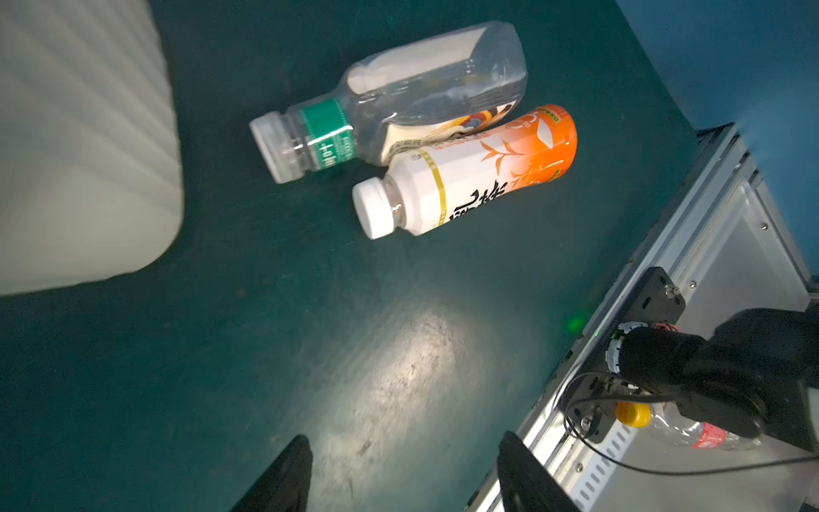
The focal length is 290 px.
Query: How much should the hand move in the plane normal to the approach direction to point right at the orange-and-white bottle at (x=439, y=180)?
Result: Shift 24 mm to the right and 48 mm up.
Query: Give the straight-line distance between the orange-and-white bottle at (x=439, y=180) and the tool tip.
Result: 157 mm in a straight line.
